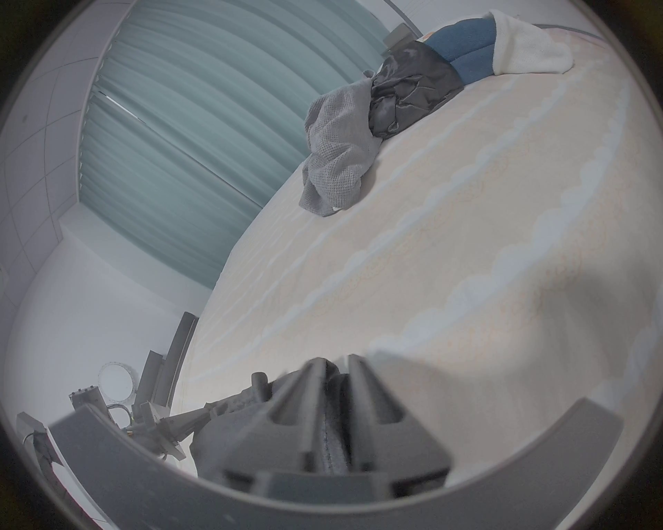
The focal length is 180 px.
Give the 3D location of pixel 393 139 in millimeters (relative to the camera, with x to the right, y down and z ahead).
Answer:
(95, -193, 231)

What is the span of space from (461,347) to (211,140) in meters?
1.748

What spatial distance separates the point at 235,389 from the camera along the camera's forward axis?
0.636 ft

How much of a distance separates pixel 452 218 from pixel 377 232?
6.3 centimetres

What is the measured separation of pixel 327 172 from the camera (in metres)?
0.191

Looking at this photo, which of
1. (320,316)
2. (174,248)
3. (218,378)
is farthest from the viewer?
(174,248)

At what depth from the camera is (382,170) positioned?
0.202 meters

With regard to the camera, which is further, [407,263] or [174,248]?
[174,248]

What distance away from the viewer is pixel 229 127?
1024 mm

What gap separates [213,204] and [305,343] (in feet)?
5.953

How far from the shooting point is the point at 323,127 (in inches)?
8.04

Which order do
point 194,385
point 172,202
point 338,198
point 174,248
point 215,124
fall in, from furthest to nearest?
point 174,248 > point 172,202 > point 215,124 > point 194,385 > point 338,198

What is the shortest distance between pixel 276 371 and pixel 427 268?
0.522 feet

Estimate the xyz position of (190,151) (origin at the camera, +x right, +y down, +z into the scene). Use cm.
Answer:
(-117.3, -94.8, 108.7)

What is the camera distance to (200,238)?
66.71 inches

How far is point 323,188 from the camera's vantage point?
206 mm

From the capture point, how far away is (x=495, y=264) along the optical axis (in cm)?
7.0

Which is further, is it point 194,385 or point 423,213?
point 194,385

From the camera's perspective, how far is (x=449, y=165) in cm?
12.3

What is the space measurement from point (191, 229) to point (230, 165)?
87.6 cm

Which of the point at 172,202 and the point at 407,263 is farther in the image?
the point at 172,202

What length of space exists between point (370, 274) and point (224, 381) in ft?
0.941

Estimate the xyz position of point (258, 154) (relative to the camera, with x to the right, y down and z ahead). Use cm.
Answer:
(-56.5, -87.4, 120.3)
